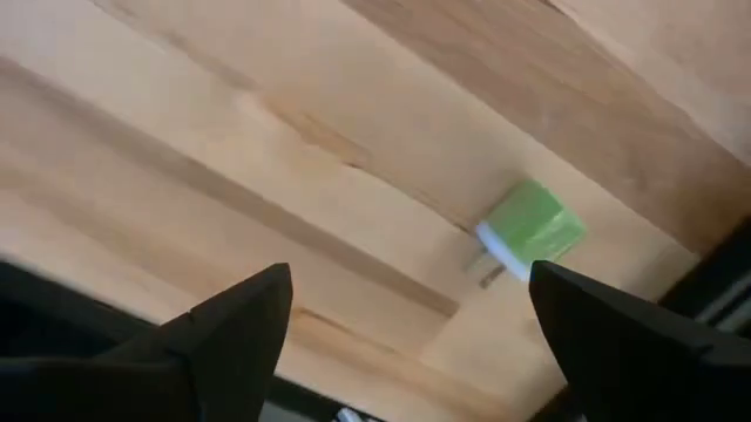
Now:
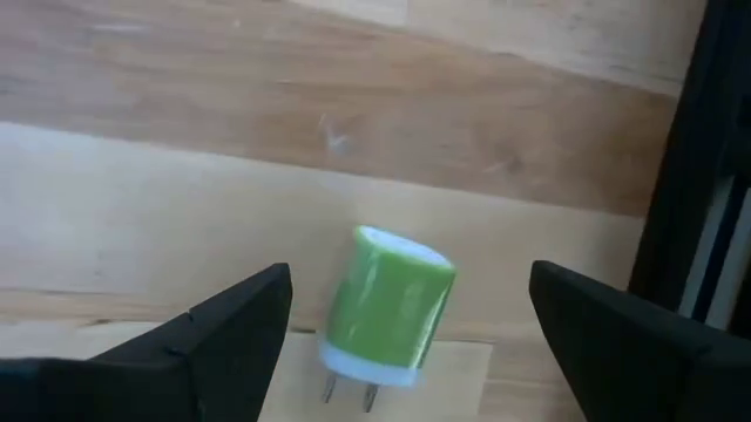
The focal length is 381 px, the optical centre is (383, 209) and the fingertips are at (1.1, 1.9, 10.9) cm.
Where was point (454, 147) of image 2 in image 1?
[613, 157]
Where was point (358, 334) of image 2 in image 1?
[509, 227]
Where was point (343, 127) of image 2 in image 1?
[556, 113]
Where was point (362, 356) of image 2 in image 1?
[505, 243]
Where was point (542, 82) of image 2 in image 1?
[689, 137]
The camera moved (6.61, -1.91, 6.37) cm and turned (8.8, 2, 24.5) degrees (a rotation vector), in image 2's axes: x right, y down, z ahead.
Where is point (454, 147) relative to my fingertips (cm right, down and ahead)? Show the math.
Same point in image 1: (613, 157)
Lens distortion: small
Corrected for the turn = (613, 157) rotated by (-8.8, -2, -24.5) degrees = (562, 131)
Disparity in x = 562 - 454 = 108 px
Pixels from centre = 562 - 383 = 179 px
Depth = (focal length × move right - pixels from centre × move ahead) / disparity = (381 × 6.61 - 179 × 6.37) / 108 = (2518.41 - 1140.23) / 108 = 1378.18 / 108 = 12.8 cm
Right of the camera = (x - centre x) × depth / focal length = (454 - 383) × 12.8 / 381 = 2.4 cm
Down from the camera = (y - centre y) × depth / focal length = (147 - 209) × 12.8 / 381 = -2.1 cm
Offset = (right, down, depth) - fingertips = (2.4, -2.1, 12.8) - (1.1, 1.9, 10.9) = (1.3, -4.0, 1.9) cm
Would the fingertips close on that exact spot? no
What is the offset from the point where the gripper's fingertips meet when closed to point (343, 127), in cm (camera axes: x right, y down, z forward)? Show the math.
Same point in image 1: (556, 113)
Lens distortion: small
Corrected for the turn = (556, 113) rotated by (-8.8, -2, -24.5) degrees = (494, 116)
Disparity in x = 494 - 343 = 151 px
Pixels from centre = 494 - 383 = 111 px
Depth = (focal length × move right - pixels from centre × move ahead) / disparity = (381 × 6.61 - 111 × 6.37) / 151 = (2518.41 - 707.07) / 151 = 1811.34 / 151 = 12.0 cm
Right of the camera = (x - centre x) × depth / focal length = (343 - 383) × 12.0 / 381 = -1.3 cm
Down from the camera = (y - centre y) × depth / focal length = (127 - 209) × 12.0 / 381 = -2.6 cm
Offset = (right, down, depth) - fingertips = (-1.3, -2.6, 12.0) - (1.1, 1.9, 10.9) = (-2.4, -4.5, 1.1) cm
Would the fingertips close on that exact spot? no
